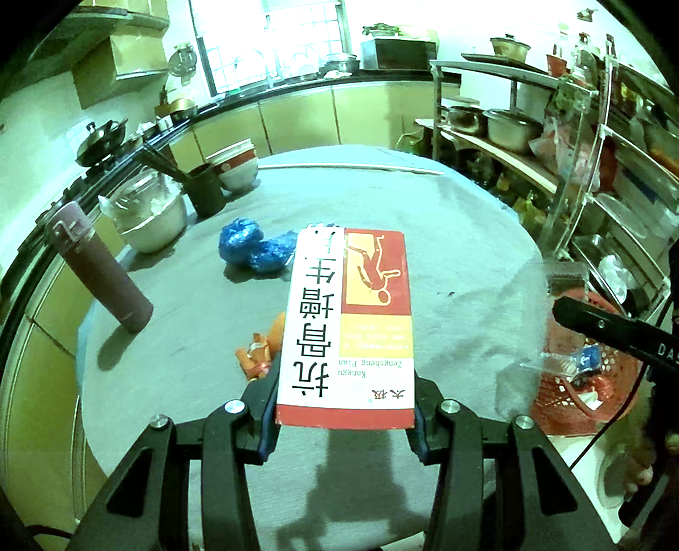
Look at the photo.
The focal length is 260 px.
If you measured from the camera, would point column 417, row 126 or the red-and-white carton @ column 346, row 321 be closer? The red-and-white carton @ column 346, row 321.
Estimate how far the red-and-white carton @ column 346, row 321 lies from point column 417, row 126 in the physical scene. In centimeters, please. Roughly 172.8 cm.
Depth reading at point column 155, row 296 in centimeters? Roughly 36.4 cm.
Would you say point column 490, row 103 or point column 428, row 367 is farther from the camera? Point column 490, row 103.
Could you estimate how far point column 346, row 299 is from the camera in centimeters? Roughly 9.5 cm.
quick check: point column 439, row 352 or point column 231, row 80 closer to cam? Point column 439, row 352.
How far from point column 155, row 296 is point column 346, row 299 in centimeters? Roughly 41.2 cm.
